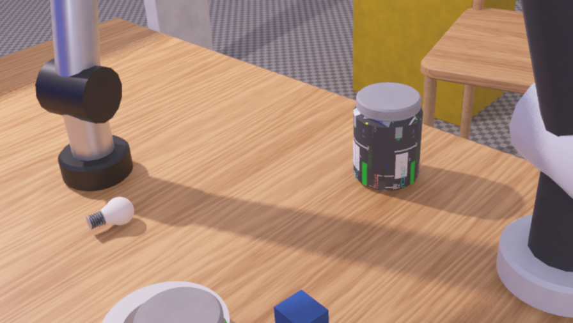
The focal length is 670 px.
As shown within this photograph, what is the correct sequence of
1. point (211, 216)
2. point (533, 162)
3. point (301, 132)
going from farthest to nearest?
point (301, 132) → point (211, 216) → point (533, 162)

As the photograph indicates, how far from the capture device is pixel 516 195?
0.774 meters

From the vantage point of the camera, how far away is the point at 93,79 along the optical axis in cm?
76.1

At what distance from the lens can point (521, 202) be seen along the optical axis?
0.763m

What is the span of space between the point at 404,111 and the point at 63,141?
48.0cm

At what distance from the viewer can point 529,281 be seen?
61.0cm

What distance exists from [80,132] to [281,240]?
27.5cm

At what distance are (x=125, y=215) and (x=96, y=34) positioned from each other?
8.21 inches

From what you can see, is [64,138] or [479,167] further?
[64,138]

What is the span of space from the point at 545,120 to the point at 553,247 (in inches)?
4.95

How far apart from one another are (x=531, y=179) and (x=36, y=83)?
59.0 centimetres

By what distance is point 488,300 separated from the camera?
0.634 metres

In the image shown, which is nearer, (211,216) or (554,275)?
(554,275)

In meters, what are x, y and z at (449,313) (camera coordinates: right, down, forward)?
(0.150, 0.140, 0.622)

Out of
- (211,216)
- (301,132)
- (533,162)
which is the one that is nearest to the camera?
(533,162)

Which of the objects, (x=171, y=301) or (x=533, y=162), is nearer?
(x=171, y=301)

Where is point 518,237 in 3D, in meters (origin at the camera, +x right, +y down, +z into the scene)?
(0.226, 0.074, 0.656)

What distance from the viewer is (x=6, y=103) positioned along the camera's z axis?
3.426 feet

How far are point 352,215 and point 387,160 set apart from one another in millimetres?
74

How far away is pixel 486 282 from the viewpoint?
0.654m

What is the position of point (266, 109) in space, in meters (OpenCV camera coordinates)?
(-0.029, -0.076, 0.986)

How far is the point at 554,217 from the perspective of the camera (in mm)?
594

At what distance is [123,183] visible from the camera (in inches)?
32.88
